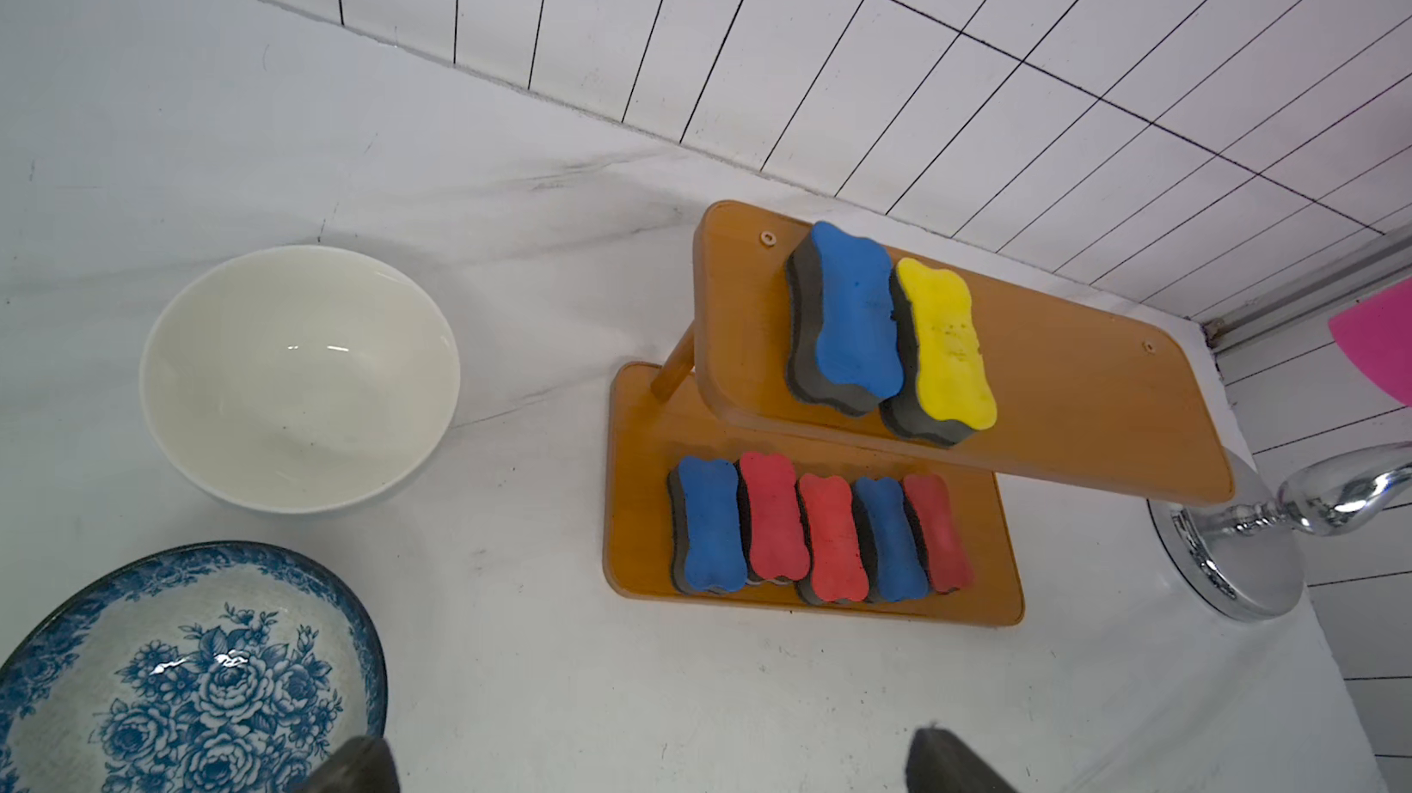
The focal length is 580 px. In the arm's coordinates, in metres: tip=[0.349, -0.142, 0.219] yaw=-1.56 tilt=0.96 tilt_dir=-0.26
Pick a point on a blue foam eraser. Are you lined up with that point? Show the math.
Blue foam eraser: pixel (883, 534)
Where the gripper would land, going straight down: (479, 733)
Gap right in the image ≈ 0.218 m
Gap up in the image ≈ 0.098 m
Image right, in the arm's axes = (cos(yaw), sin(yaw)) = (cos(-1.56), sin(-1.56)) = (0.011, -1.000)
Image up, in the arm's axes = (-sin(yaw), cos(yaw)) = (1.000, 0.011)
Move = gap right × image right + gap up × image up = 0.218 × (0.011, -1.000) + 0.098 × (1.000, 0.011) = (0.100, -0.217) m
Target = tip + move = (0.349, -0.142) + (0.100, -0.217) = (0.449, -0.359) m
Distance to move = √(0.100² + (-0.217)²) = 0.239 m
Lined up (within 0.02 m)? 0.239 ≥ 0.02, so no
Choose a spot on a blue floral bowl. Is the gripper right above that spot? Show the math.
Blue floral bowl: pixel (195, 680)
Where the gripper would land, going straight down: (479, 733)
Gap right in the image ≈ -0.116 m
Gap up in the image ≈ 0.019 m
Image right, in the arm's axes = (cos(yaw), sin(yaw)) = (cos(-1.56), sin(-1.56)) = (0.011, -1.000)
Image up, in the arm's axes = (-sin(yaw), cos(yaw)) = (1.000, 0.011)
Move = gap right × image right + gap up × image up = -0.116 × (0.011, -1.000) + 0.019 × (1.000, 0.011) = (0.018, 0.116) m
Target = tip + move = (0.349, -0.142) + (0.018, 0.116) = (0.367, -0.026) m
Distance to move = √(0.018² + 0.116²) = 0.117 m
Lined up (within 0.02 m)? 0.117 ≥ 0.02, so no
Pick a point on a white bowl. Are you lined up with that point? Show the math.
White bowl: pixel (298, 358)
Where the gripper would land, going straight down: (479, 733)
Gap right in the image ≈ -0.108 m
Gap up in the image ≈ 0.161 m
Image right, in the arm's axes = (cos(yaw), sin(yaw)) = (cos(-1.56), sin(-1.56)) = (0.011, -1.000)
Image up, in the arm's axes = (-sin(yaw), cos(yaw)) = (1.000, 0.011)
Move = gap right × image right + gap up × image up = -0.108 × (0.011, -1.000) + 0.161 × (1.000, 0.011) = (0.160, 0.110) m
Target = tip + move = (0.349, -0.142) + (0.160, 0.110) = (0.509, -0.032) m
Distance to move = √(0.160² + 0.110²) = 0.194 m
Lined up (within 0.02 m)? 0.194 ≥ 0.02, so no
